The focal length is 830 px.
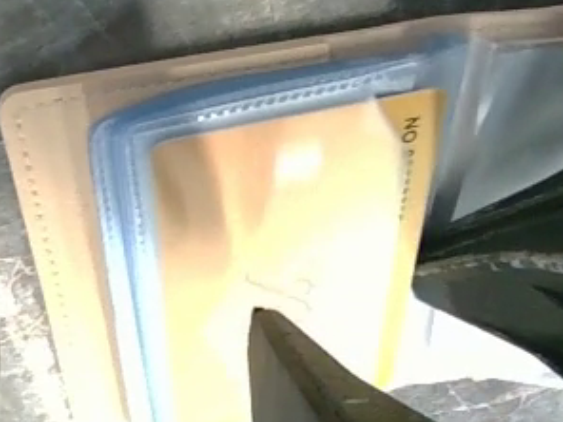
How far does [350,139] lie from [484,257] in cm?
3.3

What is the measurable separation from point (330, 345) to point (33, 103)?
0.087 meters

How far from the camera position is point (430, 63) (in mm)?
154

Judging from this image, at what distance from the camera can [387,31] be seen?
0.503 ft

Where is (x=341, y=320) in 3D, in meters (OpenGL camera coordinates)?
(0.012, -0.024, -0.184)

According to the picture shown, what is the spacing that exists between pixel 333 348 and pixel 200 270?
0.137ft

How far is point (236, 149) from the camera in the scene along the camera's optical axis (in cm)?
15.0

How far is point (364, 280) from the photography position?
0.581 ft

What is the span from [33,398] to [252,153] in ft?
0.285

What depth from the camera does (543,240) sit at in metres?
0.146

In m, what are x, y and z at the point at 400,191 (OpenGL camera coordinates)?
(0.022, 0.004, -0.165)

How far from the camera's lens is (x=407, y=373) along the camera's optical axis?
0.215 metres

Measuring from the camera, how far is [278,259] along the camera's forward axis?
168 millimetres

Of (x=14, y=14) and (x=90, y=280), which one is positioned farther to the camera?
(x=90, y=280)

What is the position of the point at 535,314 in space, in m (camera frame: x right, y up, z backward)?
(0.046, -0.019, -0.163)

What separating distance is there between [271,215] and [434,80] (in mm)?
38

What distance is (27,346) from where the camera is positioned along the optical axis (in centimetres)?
17.9

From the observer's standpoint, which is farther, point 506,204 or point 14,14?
point 506,204

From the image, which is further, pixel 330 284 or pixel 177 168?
pixel 330 284

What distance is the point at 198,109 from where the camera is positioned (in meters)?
0.144

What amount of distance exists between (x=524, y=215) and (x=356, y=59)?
4.1 centimetres
